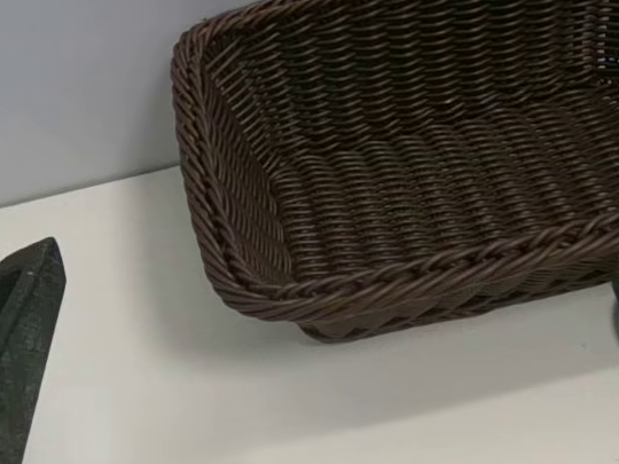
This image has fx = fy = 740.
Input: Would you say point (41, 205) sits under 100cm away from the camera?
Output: yes
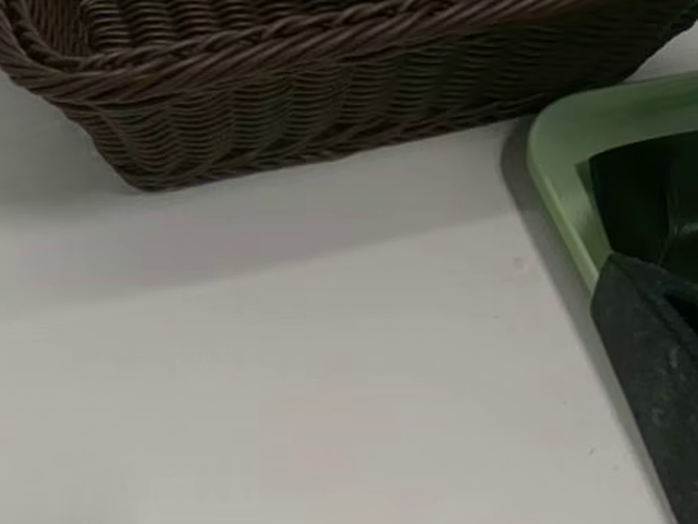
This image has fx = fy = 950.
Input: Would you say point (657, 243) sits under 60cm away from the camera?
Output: yes
